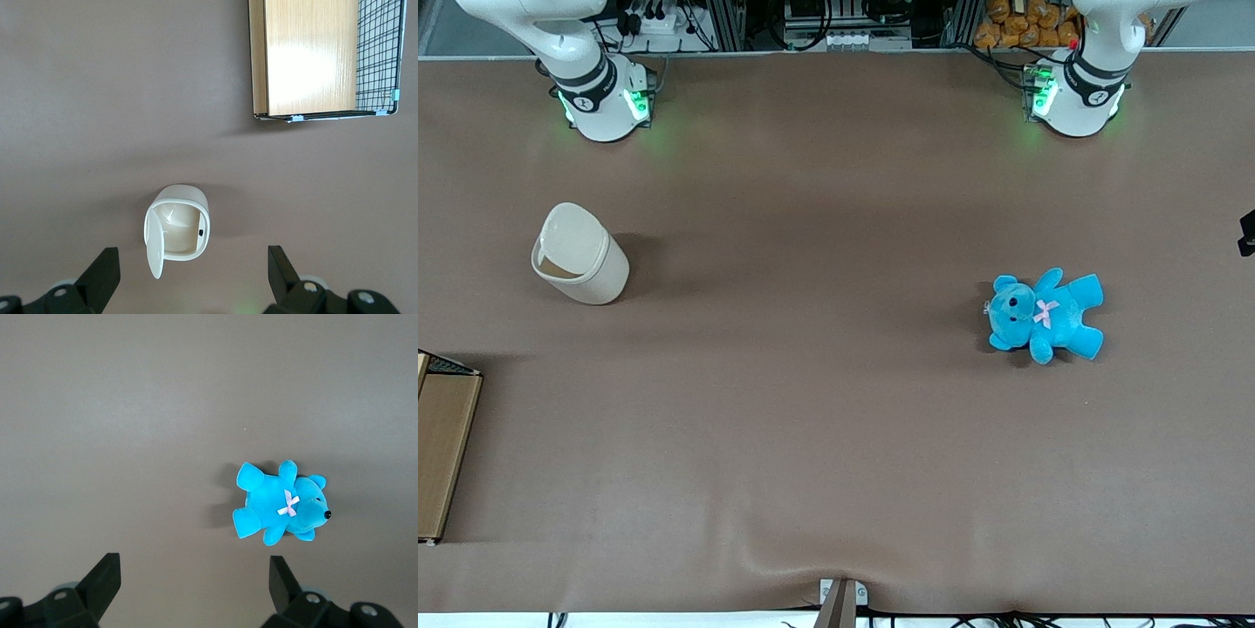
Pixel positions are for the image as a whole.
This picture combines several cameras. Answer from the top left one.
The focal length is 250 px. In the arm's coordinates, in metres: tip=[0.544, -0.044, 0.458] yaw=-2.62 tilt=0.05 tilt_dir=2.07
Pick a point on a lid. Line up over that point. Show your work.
Lid: at (154, 245)
Spot straight below the gripper: (209, 145)
Offset right in the image ≈ -0.109 m
Offset up in the image ≈ -0.178 m
Image right, in the arm's axes = (cos(yaw), sin(yaw)) = (cos(-2.62), sin(-2.62)) = (-0.867, -0.498)
Image up, in the arm's axes = (-sin(yaw), cos(yaw)) = (0.498, -0.867)
Move = offset right × image right + offset up × image up = -0.109 × (-0.867, -0.498) + (-0.178) × (0.498, -0.867) = (0.006, 0.209) m
New position = tip + move = (0.544, -0.044) + (0.006, 0.209) = (0.550, 0.165) m
Distance to move = √(0.006² + 0.209²) = 0.209 m
Lined up before the move (within 0.02 m)? 0.209 ≥ 0.02, so no
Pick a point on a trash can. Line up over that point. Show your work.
Trash can: at (179, 232)
Spot straight below the gripper: (209, 145)
Offset right in the image ≈ -0.072 m
Offset up in the image ≈ -0.193 m
Image right, in the arm's axes = (cos(yaw), sin(yaw)) = (cos(-2.62), sin(-2.62)) = (-0.867, -0.498)
Image up, in the arm's axes = (-sin(yaw), cos(yaw)) = (0.498, -0.867)
Move = offset right × image right + offset up × image up = -0.072 × (-0.867, -0.498) + (-0.193) × (0.498, -0.867) = (-0.034, 0.203) m
New position = tip + move = (0.544, -0.044) + (-0.034, 0.203) = (0.510, 0.159) m
Distance to move = √((-0.034)² + 0.203²) = 0.206 m
Lined up before the move (within 0.02 m)? 0.206 ≥ 0.02, so no
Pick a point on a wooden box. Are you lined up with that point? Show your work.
Wooden box: at (307, 59)
Spot straight below the gripper: (209, 145)
Offset right in the image ≈ 0.180 m
Offset up in the image ≈ 0.170 m
Image right, in the arm's axes = (cos(yaw), sin(yaw)) = (cos(-2.62), sin(-2.62)) = (-0.867, -0.498)
Image up, in the arm's axes = (-sin(yaw), cos(yaw)) = (0.498, -0.867)
Move = offset right × image right + offset up × image up = 0.180 × (-0.867, -0.498) + 0.170 × (0.498, -0.867) = (-0.071, -0.237) m
New position = tip + move = (0.544, -0.044) + (-0.071, -0.237) = (0.473, -0.281) m
Distance to move = √((-0.071)² + (-0.237)²) = 0.247 m
Lined up (within 0.02 m)? 0.247 ≥ 0.02, so no
